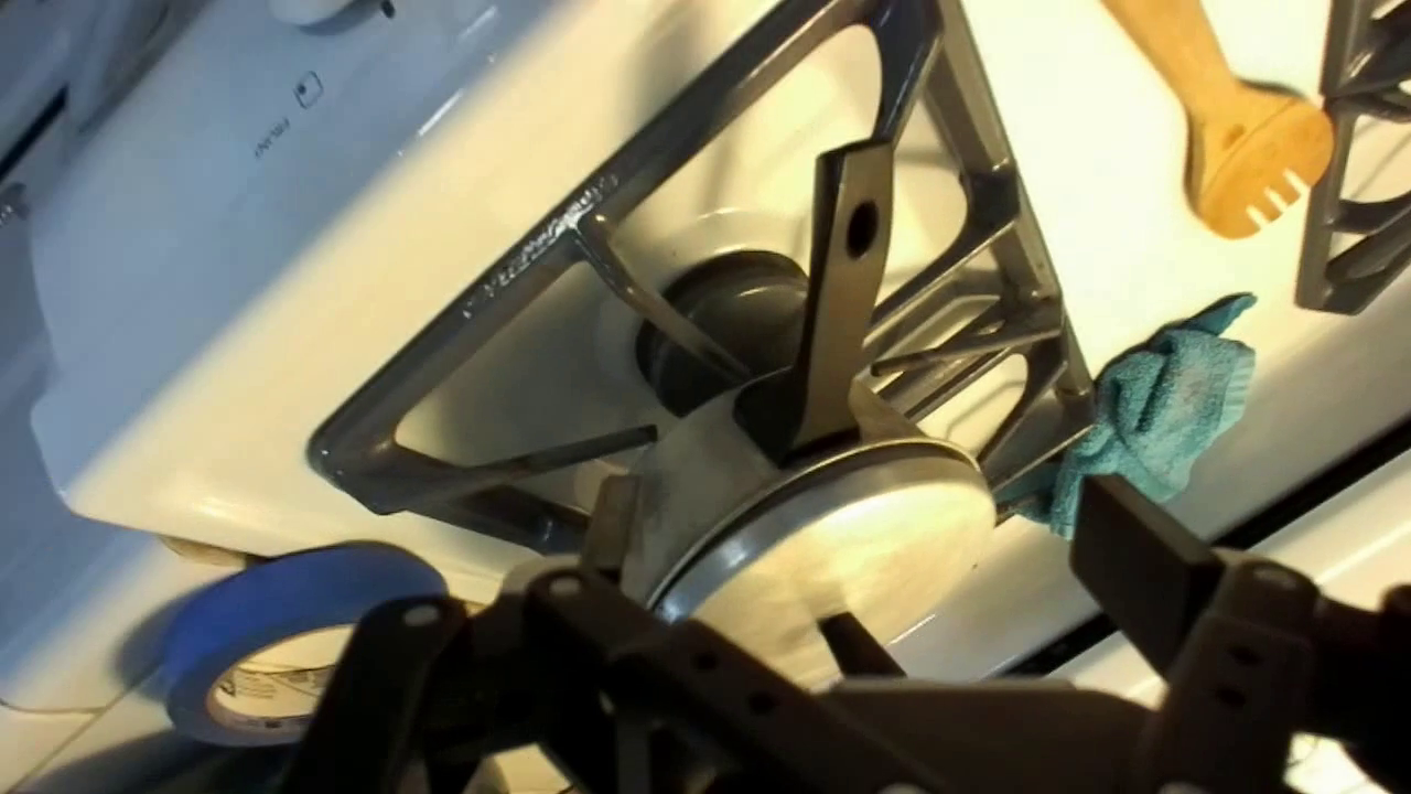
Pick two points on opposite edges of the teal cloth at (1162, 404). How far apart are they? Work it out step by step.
Real span ≈ 18.7 cm
Opposite edges: (1058, 534), (1251, 295)
Span in the image = sqrt((1251 - 1058)^2 + (534 - 295)^2) = 307 px
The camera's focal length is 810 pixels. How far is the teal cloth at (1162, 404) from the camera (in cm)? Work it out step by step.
Distance from the camera = focal length * real span / span in the image = 810 * 18.7 / 307 = 49.3 cm
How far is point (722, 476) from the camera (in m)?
0.257
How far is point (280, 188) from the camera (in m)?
0.219
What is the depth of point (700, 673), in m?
0.089
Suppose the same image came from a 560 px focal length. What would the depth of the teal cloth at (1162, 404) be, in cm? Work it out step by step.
Distance from the camera = focal length * real span / span in the image = 560 * 18.7 / 307 = 34.1 cm
